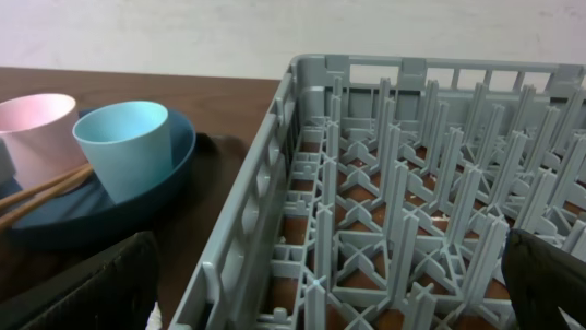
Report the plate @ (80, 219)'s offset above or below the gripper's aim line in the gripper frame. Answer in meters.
down: 0.098
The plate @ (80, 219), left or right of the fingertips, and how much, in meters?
left: 0.183
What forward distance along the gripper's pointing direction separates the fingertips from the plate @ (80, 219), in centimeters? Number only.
13.9
